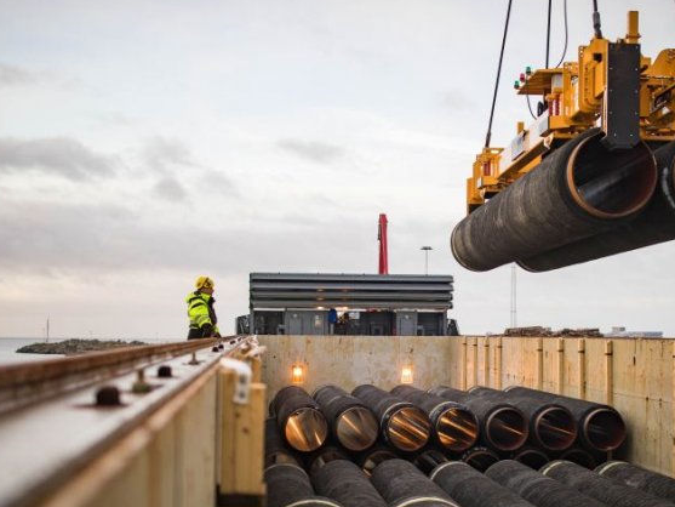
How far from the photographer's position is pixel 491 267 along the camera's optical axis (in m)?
15.6

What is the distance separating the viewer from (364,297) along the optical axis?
27.2 meters

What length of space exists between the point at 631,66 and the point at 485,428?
7.31 meters

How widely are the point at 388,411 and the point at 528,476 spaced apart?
4652mm

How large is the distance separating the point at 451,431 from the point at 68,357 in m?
12.4

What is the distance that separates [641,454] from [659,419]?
92cm

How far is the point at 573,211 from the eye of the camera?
10.3m

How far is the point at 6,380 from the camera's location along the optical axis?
2.28 meters

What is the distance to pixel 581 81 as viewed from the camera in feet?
36.9

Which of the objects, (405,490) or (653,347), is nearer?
(405,490)

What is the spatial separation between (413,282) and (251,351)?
774 inches

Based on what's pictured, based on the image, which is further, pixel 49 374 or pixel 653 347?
pixel 653 347

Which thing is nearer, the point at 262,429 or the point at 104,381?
the point at 104,381

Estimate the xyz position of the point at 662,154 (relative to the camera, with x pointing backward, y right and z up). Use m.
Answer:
(-11.06, 4.51, 1.37)

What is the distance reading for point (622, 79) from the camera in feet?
34.0

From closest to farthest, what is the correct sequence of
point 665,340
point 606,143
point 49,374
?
point 49,374 < point 606,143 < point 665,340

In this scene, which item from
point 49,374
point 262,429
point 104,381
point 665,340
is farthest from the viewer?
point 665,340

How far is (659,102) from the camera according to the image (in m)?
11.1

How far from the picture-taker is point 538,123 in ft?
42.7

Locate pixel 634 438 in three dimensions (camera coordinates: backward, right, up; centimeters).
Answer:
(-1335, 495, -308)

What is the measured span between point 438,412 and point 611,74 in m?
7.45

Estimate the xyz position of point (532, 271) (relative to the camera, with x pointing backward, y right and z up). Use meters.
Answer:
(-16.29, 3.96, -0.36)

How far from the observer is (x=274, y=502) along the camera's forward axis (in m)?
8.86
